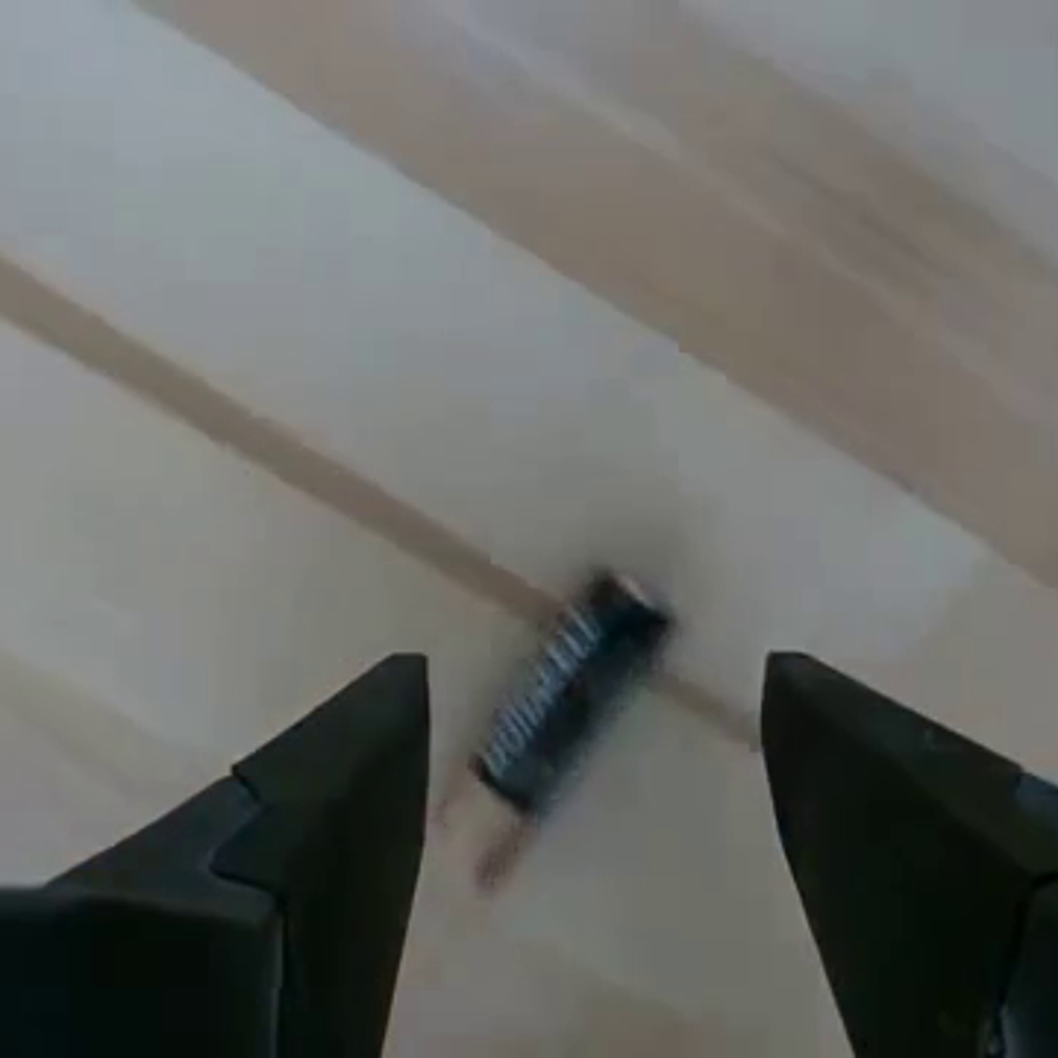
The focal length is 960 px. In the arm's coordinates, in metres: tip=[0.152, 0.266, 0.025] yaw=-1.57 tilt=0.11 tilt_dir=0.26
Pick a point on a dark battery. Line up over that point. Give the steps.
Dark battery: at (598, 656)
Going straight down, the gripper lands at: (586, 632)
Offset right in the picture: about 0.002 m
Offset up in the picture: about -0.004 m
Picture right, in the arm's axes = (cos(yaw), sin(yaw)) = (cos(-1.57), sin(-1.57)) = (0.001, -1.000)
Picture up, in the arm's axes = (-sin(yaw), cos(yaw)) = (1.000, 0.001)
Move = offset right * picture right + offset up * picture up = 0.002 * (0.001, -1.000) + (-0.004) * (1.000, 0.001) = (-0.004, -0.002) m
Target = tip + move = (0.152, 0.266) + (-0.004, -0.002) = (0.148, 0.264) m
Length of the move = sqrt((-0.004)^2 + (-0.002)^2) = 0.004 m
Lined up before the move (within 0.02 m)? 0.004 < 0.02, so yes
